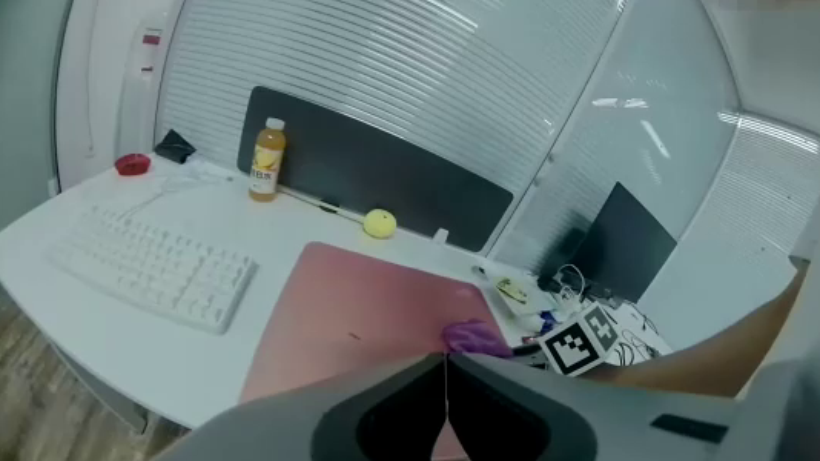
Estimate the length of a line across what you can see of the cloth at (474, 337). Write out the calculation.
Physical size ≈ 11.2 cm
Opposite edges: (441, 334), (503, 340)
Apparent size = sqrt((503 - 441)^2 + (340 - 334)^2) = 62 px
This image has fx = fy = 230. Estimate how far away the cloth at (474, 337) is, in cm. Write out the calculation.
Depth = focal length * physical size / apparent size = 230 * 11.2 / 62 = 41.5 cm
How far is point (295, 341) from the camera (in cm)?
26.5
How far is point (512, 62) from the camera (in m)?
0.541
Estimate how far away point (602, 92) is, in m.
0.618
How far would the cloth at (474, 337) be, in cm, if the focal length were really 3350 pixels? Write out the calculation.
Depth = focal length * physical size / apparent size = 3350 * 11.2 / 62 = 605.2 cm
